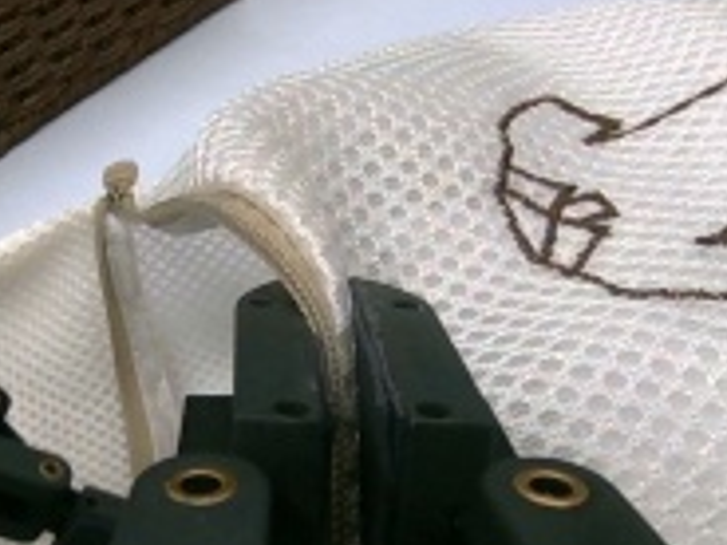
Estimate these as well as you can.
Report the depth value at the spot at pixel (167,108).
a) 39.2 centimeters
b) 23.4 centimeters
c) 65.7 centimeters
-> a
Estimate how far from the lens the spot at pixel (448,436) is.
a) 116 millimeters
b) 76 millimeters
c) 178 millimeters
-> b
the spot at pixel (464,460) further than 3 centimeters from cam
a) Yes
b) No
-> a
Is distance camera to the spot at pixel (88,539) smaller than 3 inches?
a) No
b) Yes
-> a
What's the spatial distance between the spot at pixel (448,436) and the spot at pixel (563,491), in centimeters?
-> 1.0 centimeters
